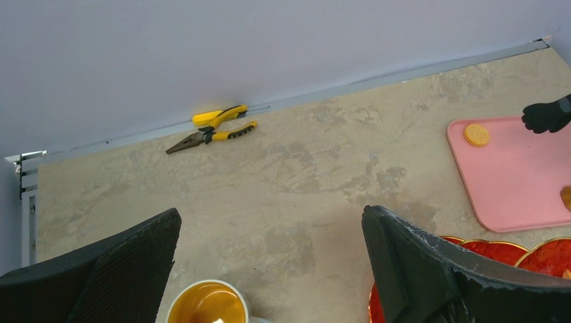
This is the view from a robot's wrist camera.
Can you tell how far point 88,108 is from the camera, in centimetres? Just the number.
48
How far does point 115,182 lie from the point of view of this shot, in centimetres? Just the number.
50
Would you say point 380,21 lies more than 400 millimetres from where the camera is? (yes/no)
Yes.
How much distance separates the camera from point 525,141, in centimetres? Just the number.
59
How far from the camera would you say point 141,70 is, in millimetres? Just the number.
453
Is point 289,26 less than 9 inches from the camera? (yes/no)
No.
